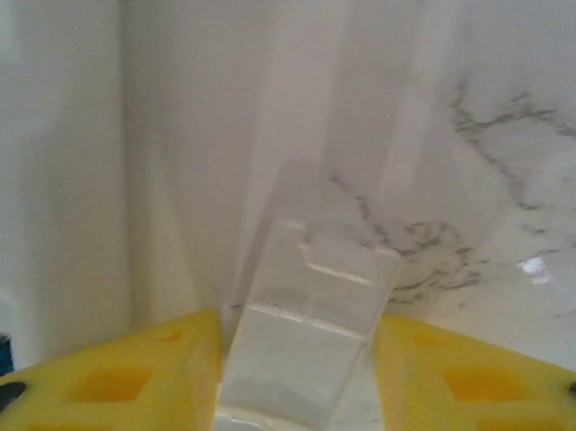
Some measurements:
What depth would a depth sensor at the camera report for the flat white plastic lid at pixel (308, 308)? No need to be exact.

9 centimeters

